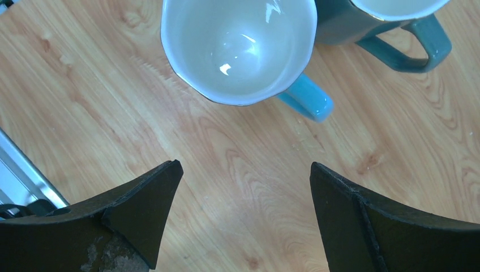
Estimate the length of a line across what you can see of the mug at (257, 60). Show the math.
Actual span ≈ 7.5 cm
Edge pixels: (168, 60), (308, 60)
Span in the image = 308 - 168 = 140 px
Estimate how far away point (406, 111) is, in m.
0.26
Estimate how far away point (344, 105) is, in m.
0.25
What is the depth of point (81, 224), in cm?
6.1
